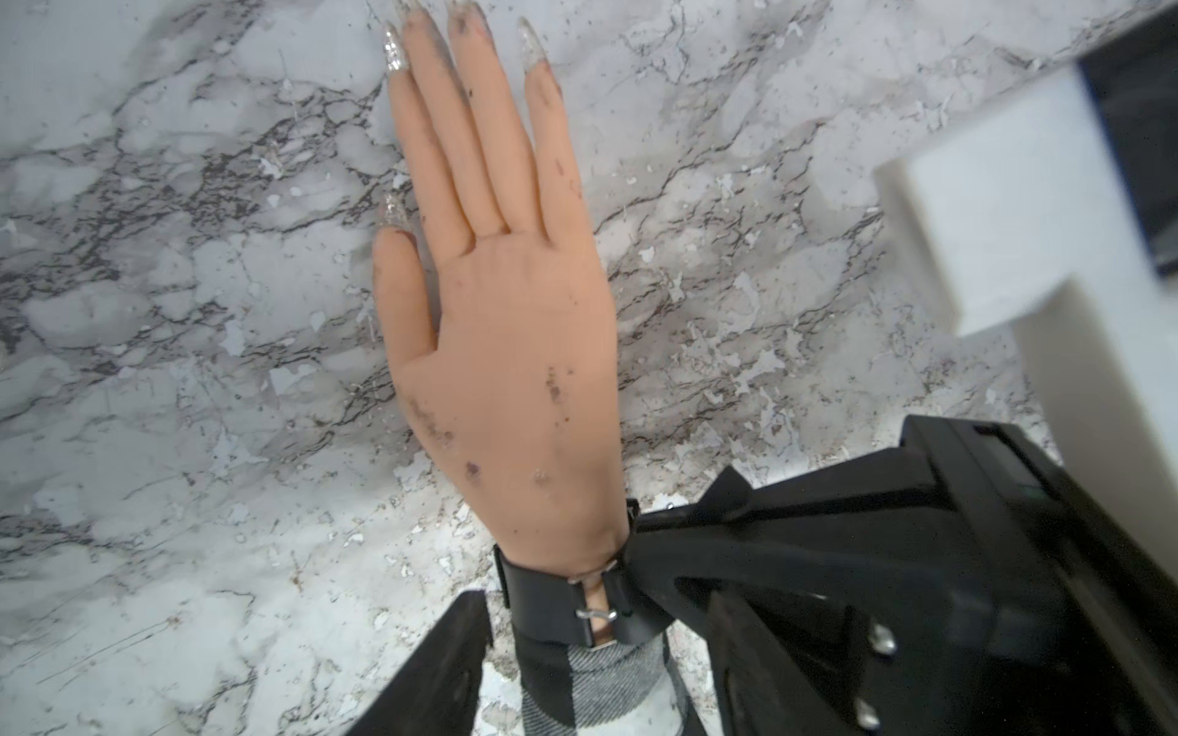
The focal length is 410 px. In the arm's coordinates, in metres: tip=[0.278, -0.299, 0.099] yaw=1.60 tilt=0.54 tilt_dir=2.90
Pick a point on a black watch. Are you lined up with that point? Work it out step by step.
Black watch: at (554, 614)
Spot straight below the gripper: (563, 507)
Error right in the image ~ -0.007 m
Error up in the image ~ -0.018 m
Image right, in the arm's axes = (cos(yaw), sin(yaw)) = (cos(1.60), sin(1.60)) = (-0.029, 1.000)
Image up, in the arm's axes = (-sin(yaw), cos(yaw)) = (-1.000, -0.029)
Move = error right * image right + error up * image up = -0.007 * (-0.029, 1.000) + (-0.018) * (-1.000, -0.029) = (0.018, -0.006) m
Goal = tip + move = (0.278, -0.299) + (0.018, -0.006) = (0.296, -0.305) m
Length of the move = sqrt(0.018**2 + (-0.006)**2) = 0.019 m
Lined up (within 0.02 m)? 0.019 < 0.02, so yes
